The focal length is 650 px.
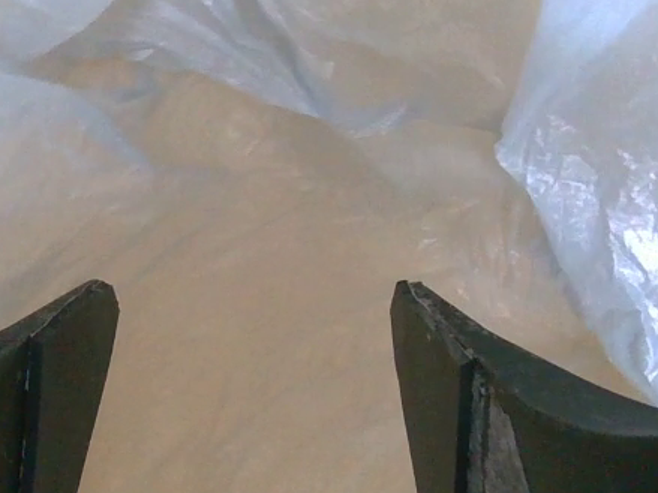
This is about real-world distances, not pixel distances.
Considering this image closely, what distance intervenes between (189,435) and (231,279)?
0.04 metres

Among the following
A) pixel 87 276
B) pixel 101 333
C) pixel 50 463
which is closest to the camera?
pixel 50 463

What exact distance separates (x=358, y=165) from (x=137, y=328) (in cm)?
7.8

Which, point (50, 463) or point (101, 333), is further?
point (101, 333)

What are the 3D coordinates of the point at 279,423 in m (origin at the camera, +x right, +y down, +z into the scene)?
(-0.014, 0.048, 0.177)

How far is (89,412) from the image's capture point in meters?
0.13

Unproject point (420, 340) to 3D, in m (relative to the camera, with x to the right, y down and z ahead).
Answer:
(0.017, 0.018, 0.125)

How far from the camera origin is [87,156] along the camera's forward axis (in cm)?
16.8

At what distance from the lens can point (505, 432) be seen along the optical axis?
3.20 inches

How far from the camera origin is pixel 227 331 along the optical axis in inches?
7.00

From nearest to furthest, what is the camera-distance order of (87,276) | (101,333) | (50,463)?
1. (50,463)
2. (101,333)
3. (87,276)

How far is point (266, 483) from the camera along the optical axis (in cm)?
17.3

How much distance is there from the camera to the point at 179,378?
17.2 cm

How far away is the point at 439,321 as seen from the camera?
0.12 meters

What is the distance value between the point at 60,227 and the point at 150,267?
2.6 centimetres

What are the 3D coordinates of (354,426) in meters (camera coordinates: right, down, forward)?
(0.006, 0.049, 0.182)

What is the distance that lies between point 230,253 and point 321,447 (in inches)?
2.29

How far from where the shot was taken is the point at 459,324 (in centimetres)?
11.6

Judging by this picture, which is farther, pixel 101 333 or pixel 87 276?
pixel 87 276

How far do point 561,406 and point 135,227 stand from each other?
0.12 m

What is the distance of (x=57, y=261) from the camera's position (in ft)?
0.54

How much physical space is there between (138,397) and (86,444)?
0.04 metres
